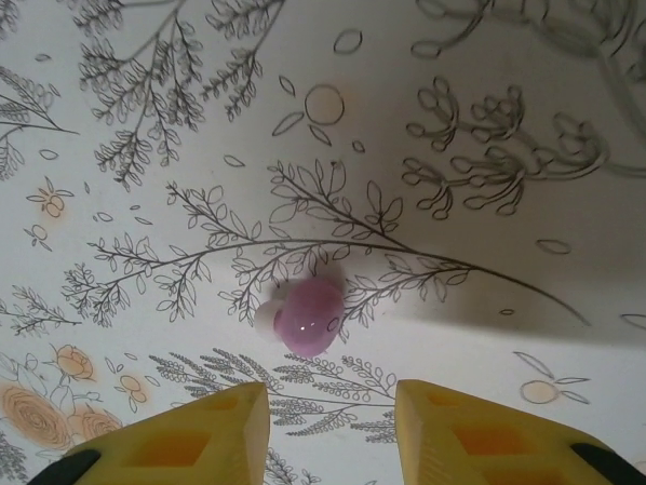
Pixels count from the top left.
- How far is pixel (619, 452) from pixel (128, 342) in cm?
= 15.4
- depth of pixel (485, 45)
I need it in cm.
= 7.9
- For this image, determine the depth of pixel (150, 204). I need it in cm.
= 12.0
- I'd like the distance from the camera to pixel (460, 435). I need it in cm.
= 7.0
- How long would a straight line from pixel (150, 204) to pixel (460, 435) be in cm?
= 9.8
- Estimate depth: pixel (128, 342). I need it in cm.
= 15.1
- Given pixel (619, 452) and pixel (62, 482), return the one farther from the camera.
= pixel (619, 452)
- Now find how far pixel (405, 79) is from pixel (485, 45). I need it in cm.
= 1.6
